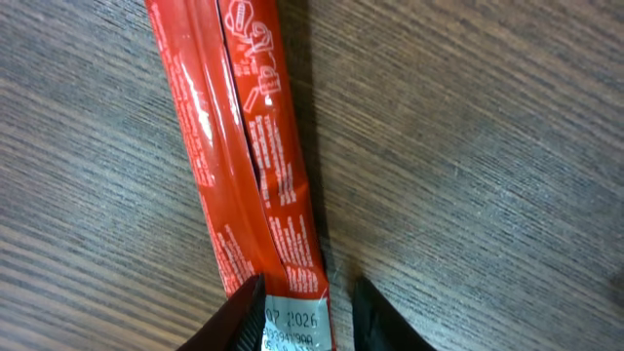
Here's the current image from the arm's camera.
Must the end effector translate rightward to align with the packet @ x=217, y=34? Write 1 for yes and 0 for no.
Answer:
0
